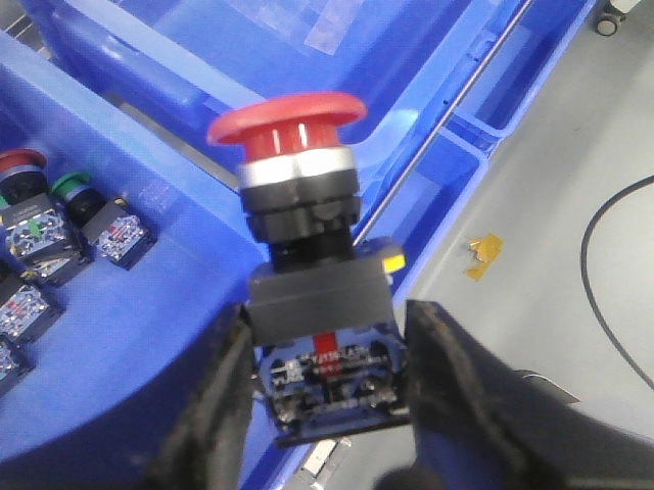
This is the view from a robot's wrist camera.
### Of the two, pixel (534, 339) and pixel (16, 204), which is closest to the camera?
pixel (16, 204)

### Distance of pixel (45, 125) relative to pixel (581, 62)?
60 inches

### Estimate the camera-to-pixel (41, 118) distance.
13 inches

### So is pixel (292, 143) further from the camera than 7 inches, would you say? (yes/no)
no

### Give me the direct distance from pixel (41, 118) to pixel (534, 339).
45 inches

